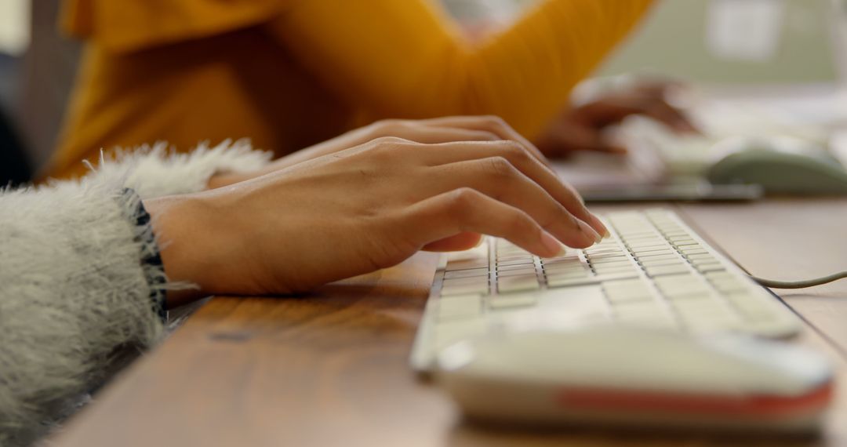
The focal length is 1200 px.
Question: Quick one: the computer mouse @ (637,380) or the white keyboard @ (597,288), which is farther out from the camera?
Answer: The white keyboard.

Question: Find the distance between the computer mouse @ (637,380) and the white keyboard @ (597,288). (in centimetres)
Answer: 8.9 centimetres.

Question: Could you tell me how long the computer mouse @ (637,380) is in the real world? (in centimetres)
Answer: 10.8 centimetres.

